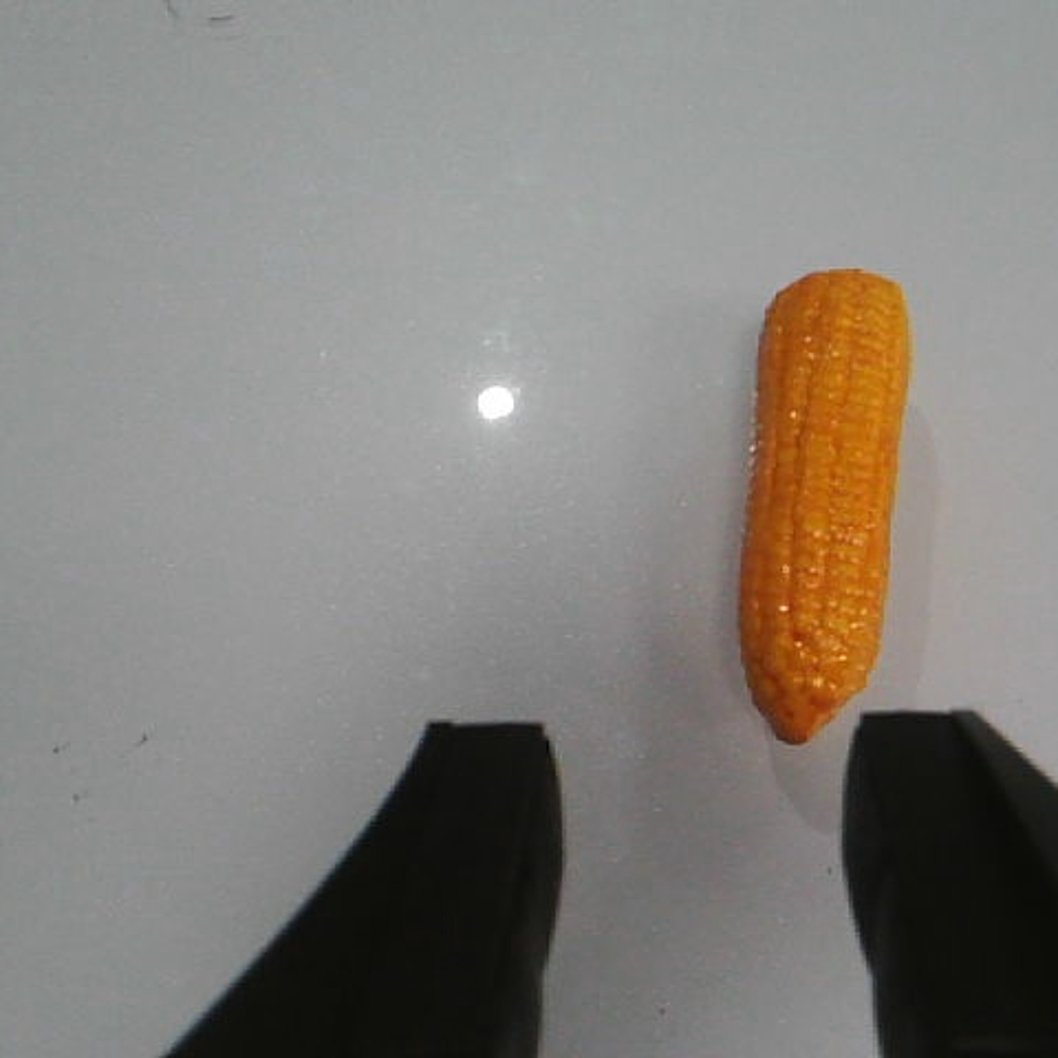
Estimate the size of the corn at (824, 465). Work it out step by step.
Physical size: about 13.2 cm
Opposite edges: (802, 740), (841, 272)
Apparent size = sqrt((841 - 802)^2 + (740 - 272)^2) = 470 px
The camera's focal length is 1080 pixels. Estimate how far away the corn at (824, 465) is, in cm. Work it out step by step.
Depth = focal length * physical size / apparent size = 1080 * 13.2 / 470 = 30.3 cm
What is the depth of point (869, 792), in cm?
10.0
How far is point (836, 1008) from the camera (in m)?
0.27
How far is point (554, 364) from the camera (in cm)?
35.2
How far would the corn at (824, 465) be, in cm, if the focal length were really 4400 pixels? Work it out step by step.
Depth = focal length * physical size / apparent size = 4400 * 13.2 / 470 = 123.6 cm
